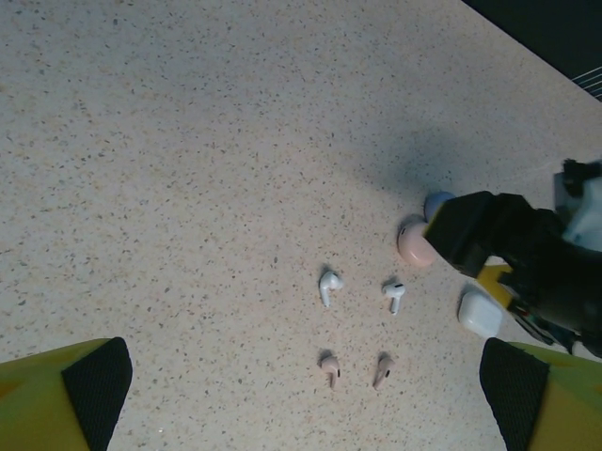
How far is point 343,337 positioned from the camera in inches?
13.87

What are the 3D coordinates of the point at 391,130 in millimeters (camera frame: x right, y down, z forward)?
(102, -107, 412)

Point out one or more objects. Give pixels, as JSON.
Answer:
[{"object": "purple case", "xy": [437, 202]}]

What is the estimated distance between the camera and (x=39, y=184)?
0.832ft

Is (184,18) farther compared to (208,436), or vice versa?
(184,18)

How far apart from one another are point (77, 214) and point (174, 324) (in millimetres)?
108

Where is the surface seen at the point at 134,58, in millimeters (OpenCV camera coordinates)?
(-134, -134, 292)

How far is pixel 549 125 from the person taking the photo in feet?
1.87

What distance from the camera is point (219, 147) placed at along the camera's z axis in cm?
31.7

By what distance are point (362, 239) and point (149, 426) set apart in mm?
246

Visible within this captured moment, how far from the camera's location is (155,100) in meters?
0.30

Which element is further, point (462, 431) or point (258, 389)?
point (462, 431)

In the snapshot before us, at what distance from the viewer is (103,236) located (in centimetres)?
26.8

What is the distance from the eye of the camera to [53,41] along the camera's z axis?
267 mm

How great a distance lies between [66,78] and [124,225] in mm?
116

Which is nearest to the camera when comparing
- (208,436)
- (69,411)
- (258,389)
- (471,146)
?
(69,411)

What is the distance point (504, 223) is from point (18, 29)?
369 millimetres

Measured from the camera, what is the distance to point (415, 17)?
1.490ft
